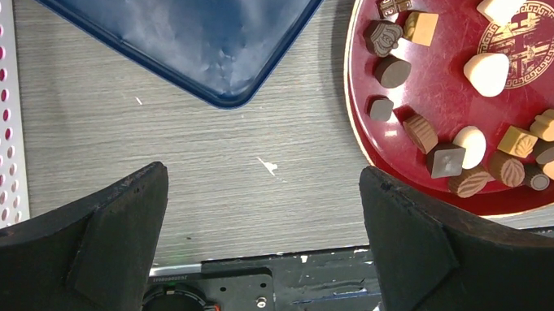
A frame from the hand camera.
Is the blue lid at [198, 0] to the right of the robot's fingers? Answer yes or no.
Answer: no
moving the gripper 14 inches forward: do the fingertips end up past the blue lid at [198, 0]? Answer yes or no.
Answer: yes
